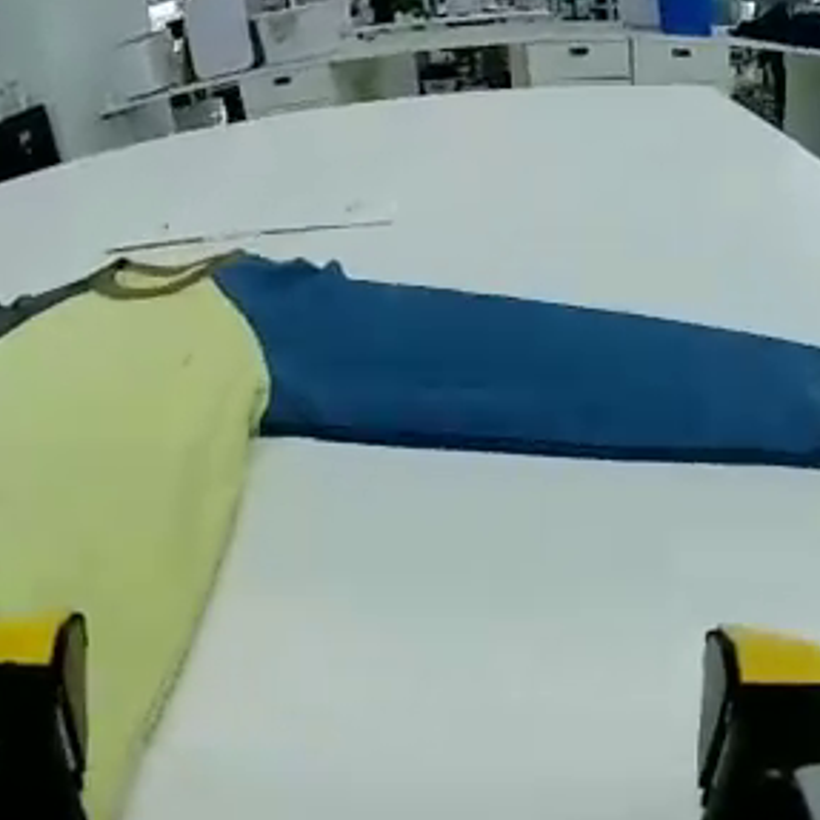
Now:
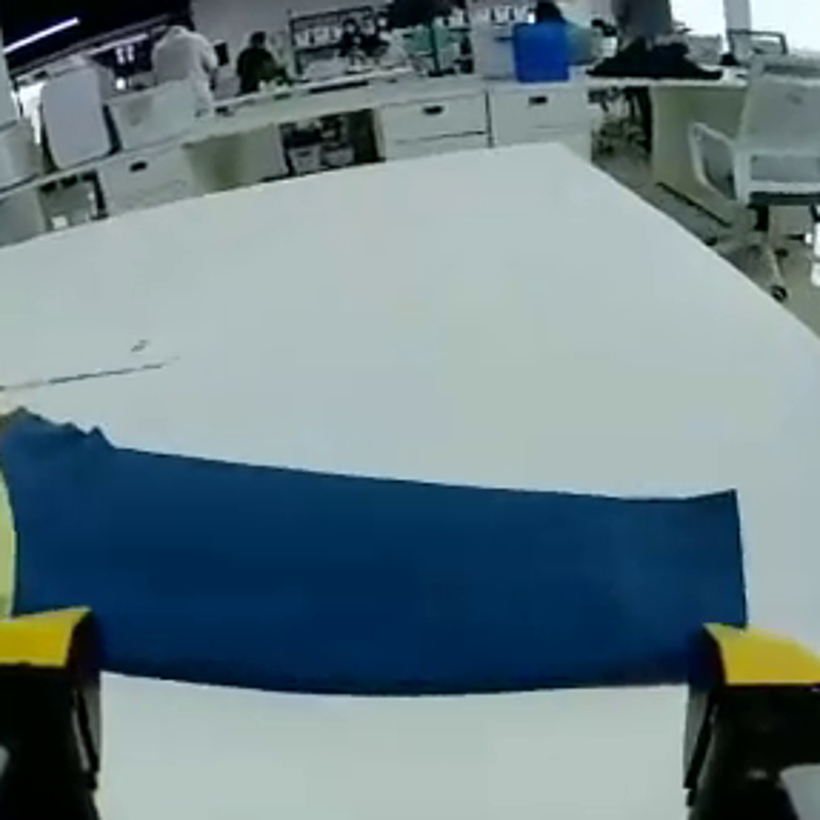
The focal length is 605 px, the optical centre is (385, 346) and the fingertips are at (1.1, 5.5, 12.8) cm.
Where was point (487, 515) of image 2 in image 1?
[693, 343]
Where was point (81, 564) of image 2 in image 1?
[335, 364]
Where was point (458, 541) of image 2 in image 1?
[674, 358]
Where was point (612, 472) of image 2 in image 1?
[791, 332]
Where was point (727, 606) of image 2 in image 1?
out of view
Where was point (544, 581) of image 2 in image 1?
[748, 393]
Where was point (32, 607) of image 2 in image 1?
[289, 397]
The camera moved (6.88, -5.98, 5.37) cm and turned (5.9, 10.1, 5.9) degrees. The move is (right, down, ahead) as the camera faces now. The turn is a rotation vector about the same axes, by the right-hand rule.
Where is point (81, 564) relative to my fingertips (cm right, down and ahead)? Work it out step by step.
In image 1: (335, 364)
Lens distortion: too large to triangulate
Depth by eye ≈ 25.5 cm
Right of the camera ≈ -14.9 cm
Down from the camera ≈ 10.7 cm
From the fingertips = (right, down, depth) - fingertips = (-14.9, 10.7, 25.5) - (1.1, 5.5, 12.8) = (-16.0, 5.2, 12.7) cm
Would closing now pinch that exact spot? no
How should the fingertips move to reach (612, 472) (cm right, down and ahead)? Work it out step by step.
In image 1: (791, 332)
Lens distortion: too large to triangulate
Depth by eye ≈ 27.1 cm
Right of the camera ≈ 10.9 cm
Down from the camera ≈ 6.1 cm
From the fingertips = (right, down, depth) - fingertips = (10.9, 6.1, 27.1) - (1.1, 5.5, 12.8) = (9.8, 0.6, 14.3) cm
Would closing now pinch that exact spot? no
